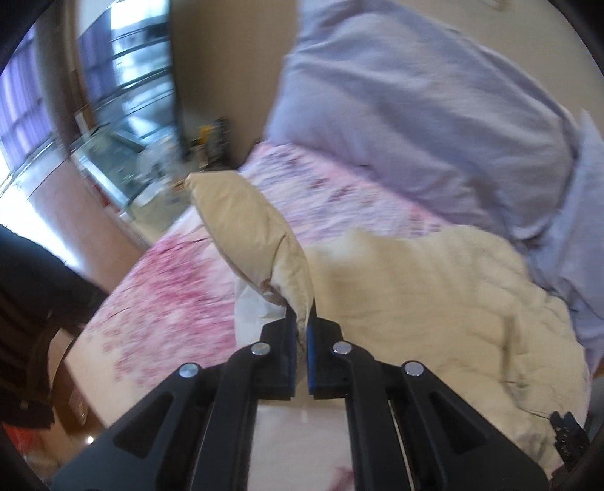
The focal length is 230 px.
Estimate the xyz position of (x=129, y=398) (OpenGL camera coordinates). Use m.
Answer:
(-0.164, -0.144, -0.139)

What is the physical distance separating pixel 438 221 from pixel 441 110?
179 mm

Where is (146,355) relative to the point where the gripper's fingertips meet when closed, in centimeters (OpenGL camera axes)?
(-15.0, -7.0, -3.9)

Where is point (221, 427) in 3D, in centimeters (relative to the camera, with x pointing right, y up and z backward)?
(-2.0, -4.5, -4.2)

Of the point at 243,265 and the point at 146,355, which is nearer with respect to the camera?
the point at 243,265

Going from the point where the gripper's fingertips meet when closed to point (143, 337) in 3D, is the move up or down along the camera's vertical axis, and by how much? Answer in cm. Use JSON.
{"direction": "down", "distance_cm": 5.6}

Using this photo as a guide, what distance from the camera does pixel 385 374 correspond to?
0.222ft

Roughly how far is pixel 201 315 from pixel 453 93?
0.424m

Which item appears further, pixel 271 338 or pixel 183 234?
pixel 183 234

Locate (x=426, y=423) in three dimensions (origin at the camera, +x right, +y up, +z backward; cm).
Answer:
(3.3, -4.6, -4.1)

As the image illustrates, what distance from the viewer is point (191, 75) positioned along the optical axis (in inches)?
21.51

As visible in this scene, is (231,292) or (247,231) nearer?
(247,231)

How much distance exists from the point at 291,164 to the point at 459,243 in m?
0.285

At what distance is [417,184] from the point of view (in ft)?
1.095

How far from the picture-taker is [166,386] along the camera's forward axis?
0.053 m

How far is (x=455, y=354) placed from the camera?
0.615ft

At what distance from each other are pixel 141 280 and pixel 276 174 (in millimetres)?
244

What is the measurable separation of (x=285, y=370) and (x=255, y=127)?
2.357ft

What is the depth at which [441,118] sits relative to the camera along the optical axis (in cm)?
25.1

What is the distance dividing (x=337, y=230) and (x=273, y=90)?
47.3cm

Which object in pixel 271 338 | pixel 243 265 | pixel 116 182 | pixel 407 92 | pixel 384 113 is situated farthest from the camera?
pixel 116 182

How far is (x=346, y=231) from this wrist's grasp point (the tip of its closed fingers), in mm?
176

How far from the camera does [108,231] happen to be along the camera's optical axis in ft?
3.705

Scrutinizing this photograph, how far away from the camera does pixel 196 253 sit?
0.249 meters

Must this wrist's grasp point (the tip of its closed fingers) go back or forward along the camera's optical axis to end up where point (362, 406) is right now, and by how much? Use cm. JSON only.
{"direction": "back", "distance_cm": 8.1}

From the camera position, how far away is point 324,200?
32.2 cm

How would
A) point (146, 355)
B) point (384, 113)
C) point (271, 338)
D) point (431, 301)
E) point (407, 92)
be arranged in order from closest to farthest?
point (271, 338)
point (146, 355)
point (431, 301)
point (407, 92)
point (384, 113)
